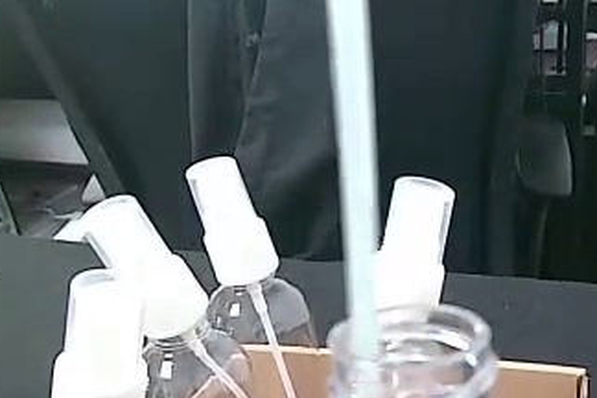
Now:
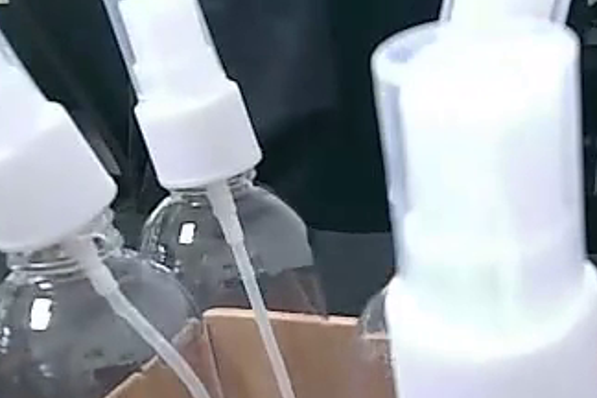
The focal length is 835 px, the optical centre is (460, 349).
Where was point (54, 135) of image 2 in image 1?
[176, 276]
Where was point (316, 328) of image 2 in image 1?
[312, 357]
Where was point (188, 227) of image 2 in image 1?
[235, 305]
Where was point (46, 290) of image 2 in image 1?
[170, 357]
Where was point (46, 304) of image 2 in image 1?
[170, 364]
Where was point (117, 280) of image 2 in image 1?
[206, 348]
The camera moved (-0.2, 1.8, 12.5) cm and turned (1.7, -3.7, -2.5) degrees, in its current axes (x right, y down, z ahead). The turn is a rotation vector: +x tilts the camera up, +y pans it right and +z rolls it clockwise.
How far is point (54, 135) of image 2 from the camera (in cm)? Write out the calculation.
In image 1: (176, 276)
Lens distortion: small
With the camera's turn undone = (176, 276) rotated by (-1.7, 3.7, 2.5) degrees = (238, 291)
Parallax in x = 238 - 54 = 184 px
Pixels from centre = 238 - 460 = -222 px
Depth = (focal length × move right - pixels from centre × move ahead) / parallax = (835 × (-0.2) - (-222) × 12.5) / 184 = (-167 - (-2775)) / 184 = 2608 / 184 = 14.2 cm
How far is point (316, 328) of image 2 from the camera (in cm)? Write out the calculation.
In image 1: (312, 357)
Lens distortion: small
With the camera's turn undone = (312, 357) rotated by (-1.7, 3.7, 2.5) degrees = (366, 376)
Parallax in x = 366 - 316 = 50 px
Pixels from centre = 366 - 460 = -94 px
Depth = (focal length × move right - pixels from centre × move ahead) / parallax = (835 × (-0.2) - (-94) × 12.5) / 50 = (-167 - (-1175)) / 50 = 1008 / 50 = 20.2 cm
